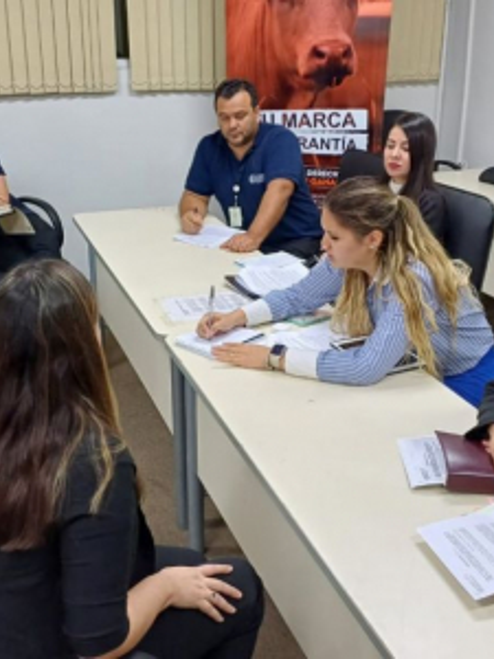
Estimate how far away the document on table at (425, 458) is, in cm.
143.3
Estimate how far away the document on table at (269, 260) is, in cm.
261.3
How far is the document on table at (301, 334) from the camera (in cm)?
197.9
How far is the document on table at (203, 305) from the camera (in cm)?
225.0
